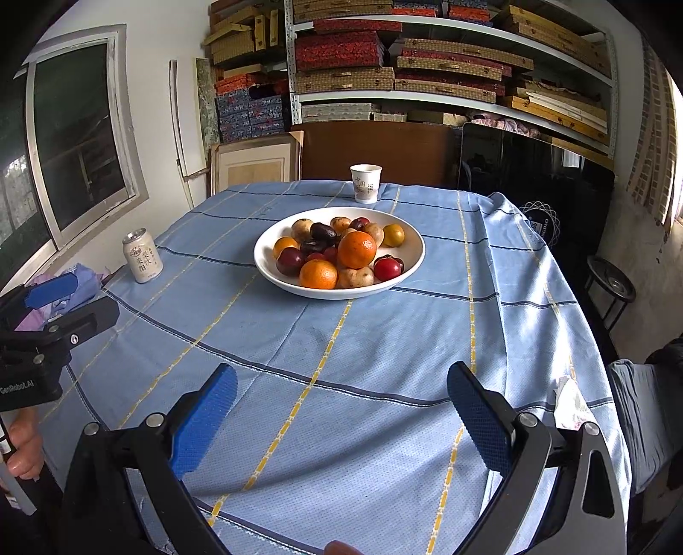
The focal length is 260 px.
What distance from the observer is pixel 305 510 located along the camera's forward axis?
0.469ft

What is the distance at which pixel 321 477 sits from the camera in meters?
0.168

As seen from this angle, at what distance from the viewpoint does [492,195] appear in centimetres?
64.4

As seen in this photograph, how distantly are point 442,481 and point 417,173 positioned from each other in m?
1.384

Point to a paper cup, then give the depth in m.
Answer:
(366, 183), 0.566 m

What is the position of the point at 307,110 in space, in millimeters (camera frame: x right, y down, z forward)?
(-204, -1042, 1248)

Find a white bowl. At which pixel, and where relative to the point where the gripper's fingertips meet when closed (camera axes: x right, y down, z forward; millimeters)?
(409, 238), offset (107, -122, 288)

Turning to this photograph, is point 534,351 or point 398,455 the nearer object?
point 398,455

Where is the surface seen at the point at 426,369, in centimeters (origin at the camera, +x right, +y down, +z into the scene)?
(8.7, 8.1, 25.6)

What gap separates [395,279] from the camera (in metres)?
0.312

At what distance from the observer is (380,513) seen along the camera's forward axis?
146mm

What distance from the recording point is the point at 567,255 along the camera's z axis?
110.0 cm

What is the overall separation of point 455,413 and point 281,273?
11.32 inches

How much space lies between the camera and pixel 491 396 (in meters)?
0.076

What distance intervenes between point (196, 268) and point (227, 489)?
376 millimetres

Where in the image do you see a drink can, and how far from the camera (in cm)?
(142, 255), 36.8 cm

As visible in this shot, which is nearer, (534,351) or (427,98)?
(534,351)

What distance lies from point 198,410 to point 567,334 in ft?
1.278

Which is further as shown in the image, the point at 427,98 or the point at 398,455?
the point at 427,98

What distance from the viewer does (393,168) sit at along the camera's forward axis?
1.282 meters
